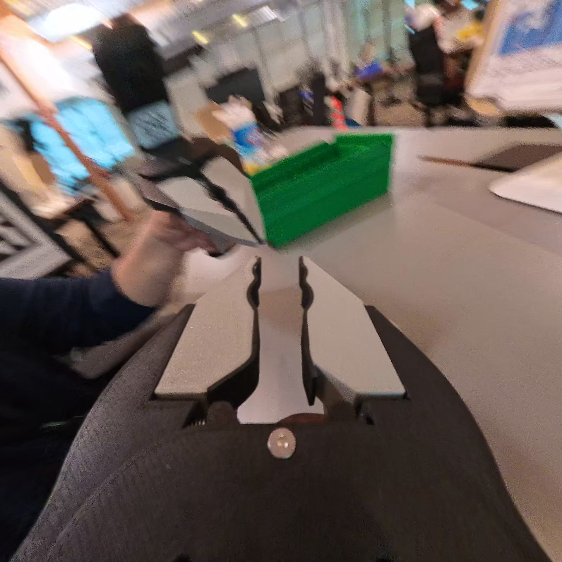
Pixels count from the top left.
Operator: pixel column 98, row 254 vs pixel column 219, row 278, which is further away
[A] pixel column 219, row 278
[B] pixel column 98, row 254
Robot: B
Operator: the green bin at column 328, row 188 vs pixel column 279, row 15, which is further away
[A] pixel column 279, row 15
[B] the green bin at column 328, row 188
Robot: A
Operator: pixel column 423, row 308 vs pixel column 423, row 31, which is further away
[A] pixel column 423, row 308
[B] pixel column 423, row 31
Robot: B
